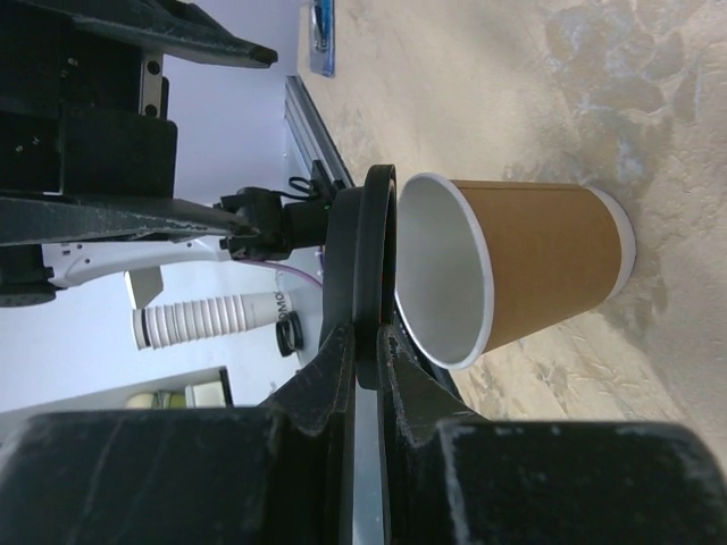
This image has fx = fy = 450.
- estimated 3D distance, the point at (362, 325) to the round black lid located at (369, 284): 1.3 centimetres
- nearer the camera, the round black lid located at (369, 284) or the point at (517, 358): the round black lid located at (369, 284)
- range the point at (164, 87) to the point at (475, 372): 28.6 centimetres
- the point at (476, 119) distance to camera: 30.0 centimetres
